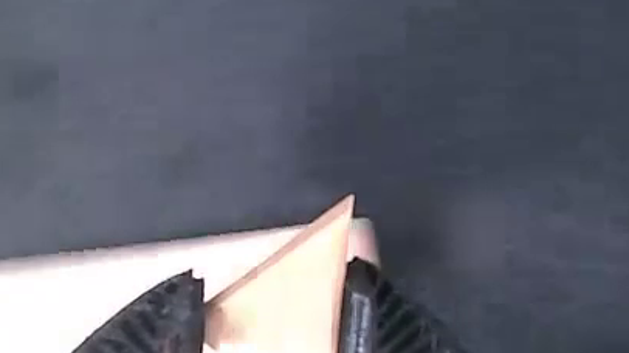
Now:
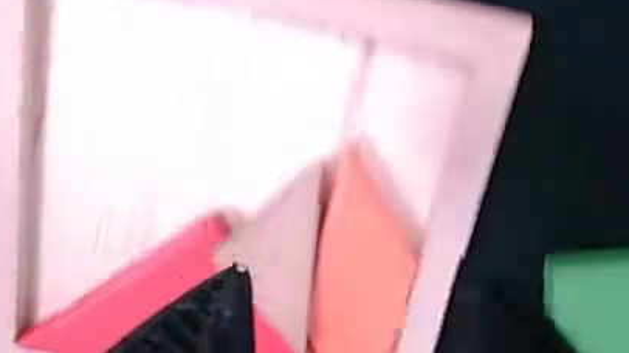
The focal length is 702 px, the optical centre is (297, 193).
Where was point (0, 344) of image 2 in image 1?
out of view
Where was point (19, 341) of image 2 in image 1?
out of view
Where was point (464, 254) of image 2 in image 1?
out of view
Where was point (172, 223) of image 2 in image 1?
out of view
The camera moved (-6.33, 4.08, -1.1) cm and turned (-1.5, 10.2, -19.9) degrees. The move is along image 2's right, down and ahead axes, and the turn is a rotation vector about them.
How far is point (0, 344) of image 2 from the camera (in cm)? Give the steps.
Match in image 1: out of view, so can't triangulate
Depth by eye ≈ 19.7 cm
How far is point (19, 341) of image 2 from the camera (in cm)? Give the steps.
Match in image 1: out of view, so can't triangulate
Depth by eye ≈ 19.6 cm
